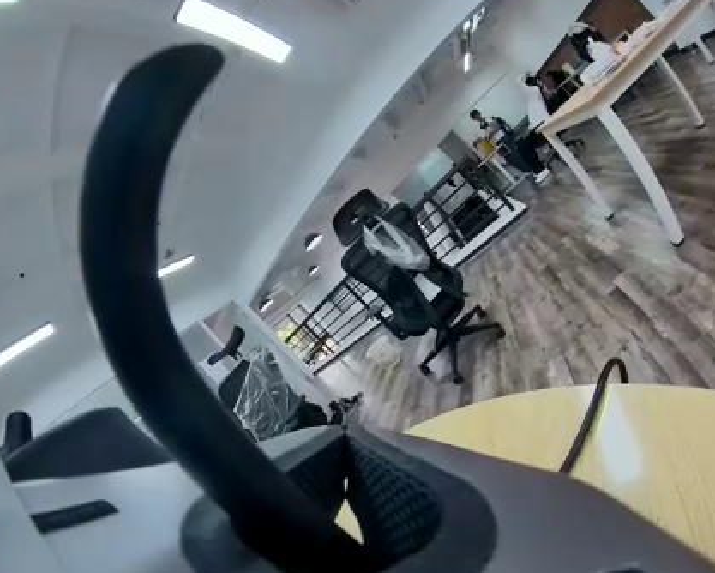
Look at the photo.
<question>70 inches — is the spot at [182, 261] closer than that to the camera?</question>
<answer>Nope</answer>
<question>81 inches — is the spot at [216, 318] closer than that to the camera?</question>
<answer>Nope</answer>
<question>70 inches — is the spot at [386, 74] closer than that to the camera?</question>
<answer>Nope</answer>
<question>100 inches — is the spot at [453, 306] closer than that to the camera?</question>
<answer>Yep</answer>
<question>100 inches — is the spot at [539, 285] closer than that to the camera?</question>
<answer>Yep</answer>
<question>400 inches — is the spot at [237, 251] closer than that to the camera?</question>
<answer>Yep</answer>
